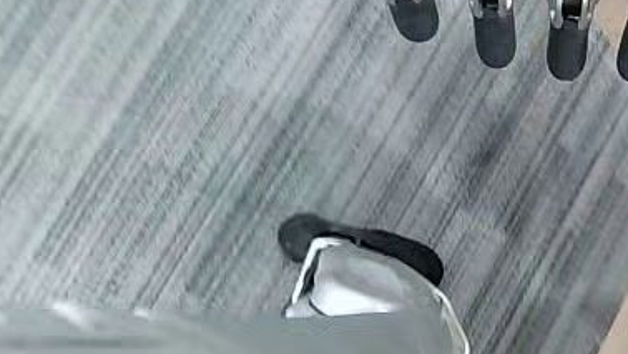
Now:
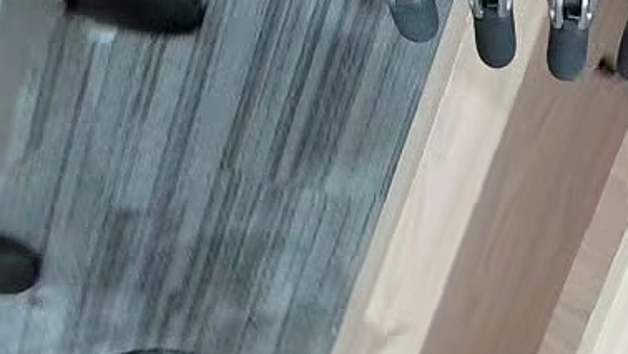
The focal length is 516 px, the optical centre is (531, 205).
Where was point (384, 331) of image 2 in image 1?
out of view
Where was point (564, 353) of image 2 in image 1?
out of view
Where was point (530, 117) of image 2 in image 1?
out of view
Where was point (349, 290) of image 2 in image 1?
out of view
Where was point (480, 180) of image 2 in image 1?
out of view
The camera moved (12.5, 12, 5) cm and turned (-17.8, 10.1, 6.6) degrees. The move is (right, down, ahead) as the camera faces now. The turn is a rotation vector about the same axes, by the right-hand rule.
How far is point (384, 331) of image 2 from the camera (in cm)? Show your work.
In image 1: out of view, so can't triangulate
Estimated depth ≈ 72.8 cm
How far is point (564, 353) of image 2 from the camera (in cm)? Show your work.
In image 1: out of view, so can't triangulate
Estimated depth ≈ 83.0 cm
